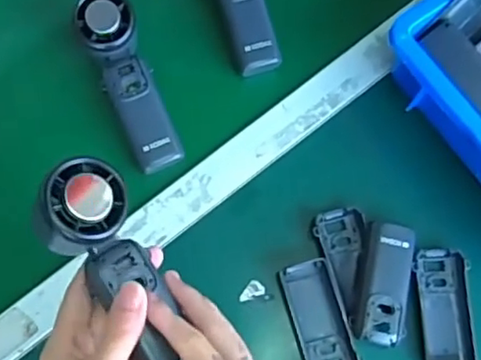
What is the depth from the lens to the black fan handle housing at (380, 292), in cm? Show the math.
Opposite edges: (393, 223), (376, 346)
Physical span parallel to the image plane ~ 10.7 cm
Span in pixels = sqrt((393 - 376)**2 + (346 - 223)**2) = 124 px
Focal length ~ 620 px
Distance = focal length * physical span / span in pixels = 620 * 10.7 / 124 = 53.5 cm
